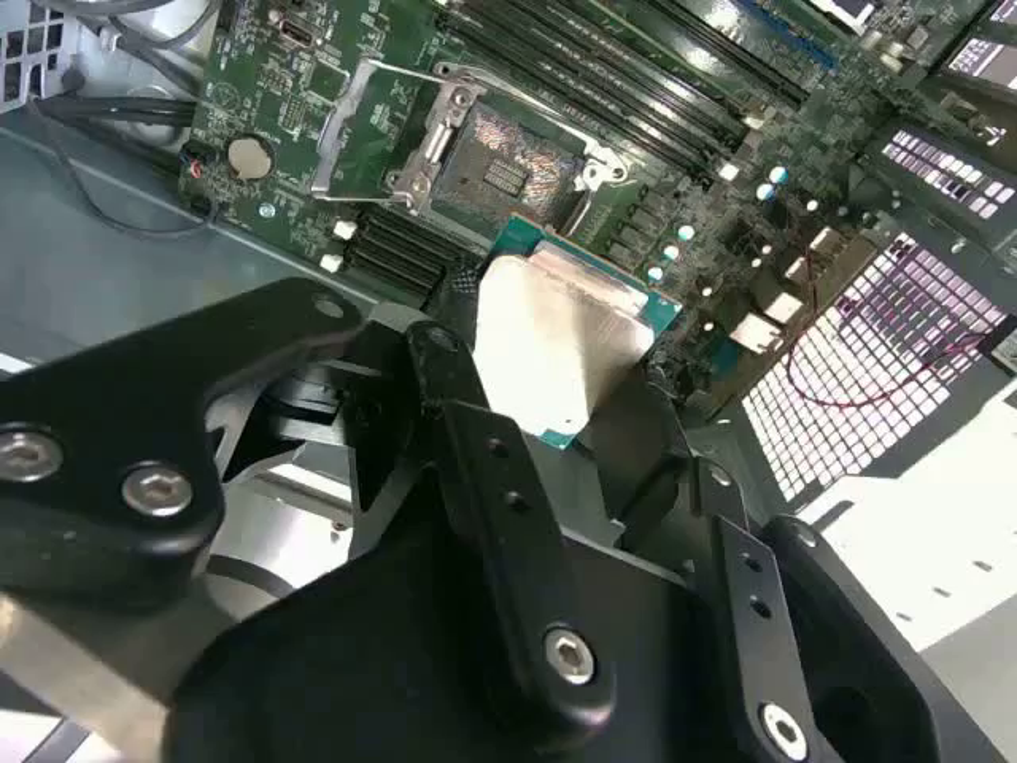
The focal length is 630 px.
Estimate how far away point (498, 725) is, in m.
0.06
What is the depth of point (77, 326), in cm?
23.0
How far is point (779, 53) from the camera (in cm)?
27.2
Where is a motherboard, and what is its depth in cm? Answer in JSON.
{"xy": [687, 139], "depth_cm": 29.4}
